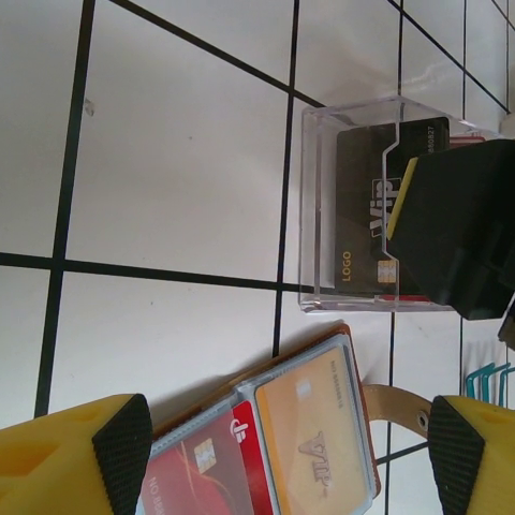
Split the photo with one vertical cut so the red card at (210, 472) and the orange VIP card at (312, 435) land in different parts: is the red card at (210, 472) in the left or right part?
left

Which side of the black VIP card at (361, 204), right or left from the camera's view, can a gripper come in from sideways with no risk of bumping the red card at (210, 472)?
right

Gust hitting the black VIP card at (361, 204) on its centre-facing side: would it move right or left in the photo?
right

